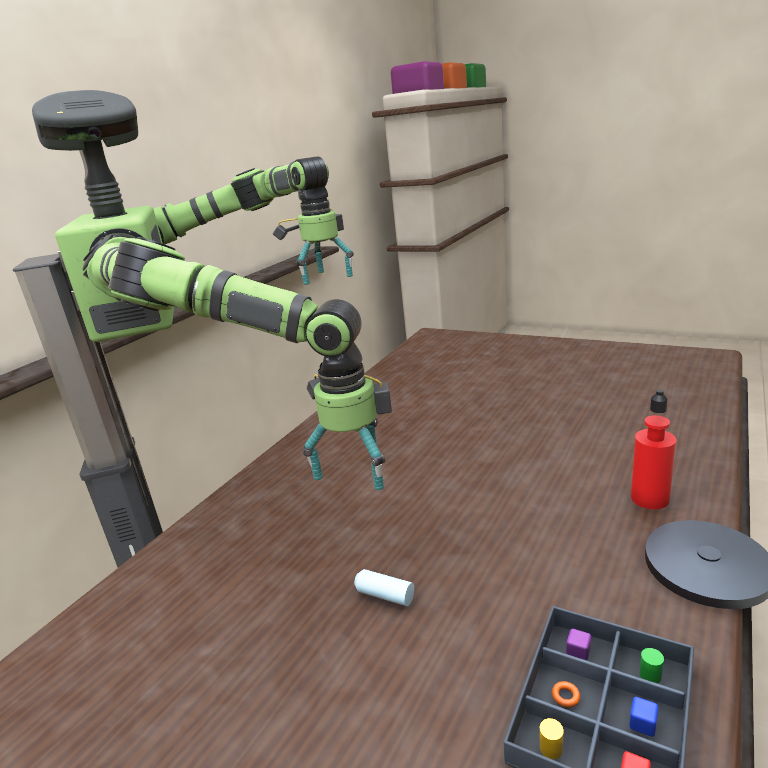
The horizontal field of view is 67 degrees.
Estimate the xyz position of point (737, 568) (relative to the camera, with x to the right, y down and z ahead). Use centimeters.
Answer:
(53.4, 27.9, 88.3)

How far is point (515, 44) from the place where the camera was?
3.688 metres

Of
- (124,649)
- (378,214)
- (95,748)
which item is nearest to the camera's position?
(95,748)

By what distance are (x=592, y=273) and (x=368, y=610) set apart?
3.631 meters

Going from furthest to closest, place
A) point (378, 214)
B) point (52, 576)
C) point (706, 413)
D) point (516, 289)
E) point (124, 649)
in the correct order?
point (516, 289) > point (378, 214) > point (52, 576) > point (706, 413) > point (124, 649)

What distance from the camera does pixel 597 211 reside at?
3862 millimetres

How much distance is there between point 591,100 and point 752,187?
1077 mm

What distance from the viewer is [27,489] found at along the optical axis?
183.5 centimetres

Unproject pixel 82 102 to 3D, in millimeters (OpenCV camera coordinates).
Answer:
(-565, -528, 1096)

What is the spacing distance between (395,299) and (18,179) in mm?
2398

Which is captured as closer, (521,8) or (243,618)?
(243,618)

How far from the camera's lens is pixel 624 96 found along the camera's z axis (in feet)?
11.562

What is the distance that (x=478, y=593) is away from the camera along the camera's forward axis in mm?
920

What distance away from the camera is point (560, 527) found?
1.040 metres

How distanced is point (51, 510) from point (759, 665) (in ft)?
7.268

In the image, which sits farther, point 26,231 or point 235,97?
point 235,97

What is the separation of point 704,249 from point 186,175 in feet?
10.181

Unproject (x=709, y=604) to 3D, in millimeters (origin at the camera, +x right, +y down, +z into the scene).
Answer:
(472, 320, 847)

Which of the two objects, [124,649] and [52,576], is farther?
[52,576]

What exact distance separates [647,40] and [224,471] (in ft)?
10.927

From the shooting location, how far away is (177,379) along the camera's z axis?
230.9 centimetres

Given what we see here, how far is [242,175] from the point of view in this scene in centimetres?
142.8

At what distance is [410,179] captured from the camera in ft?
10.239
